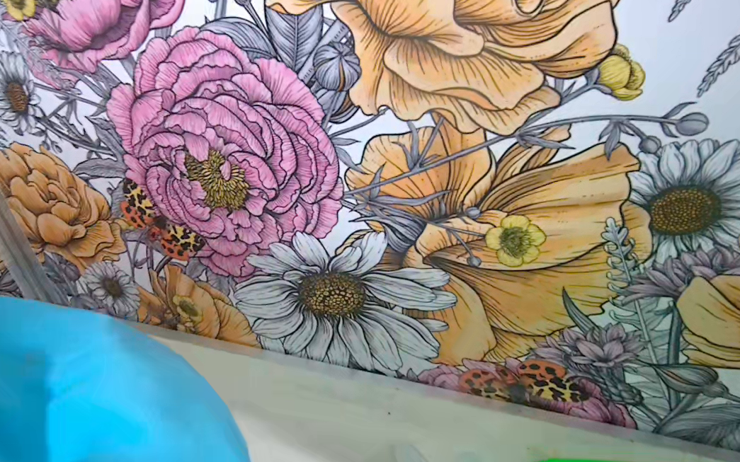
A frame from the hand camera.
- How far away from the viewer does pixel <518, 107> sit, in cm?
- 51.5 centimeters
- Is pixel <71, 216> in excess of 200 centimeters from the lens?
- No
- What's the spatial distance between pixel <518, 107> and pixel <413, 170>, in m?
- 0.123 meters
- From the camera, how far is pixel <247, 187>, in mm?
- 640 millimeters
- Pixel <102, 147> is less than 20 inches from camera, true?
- No
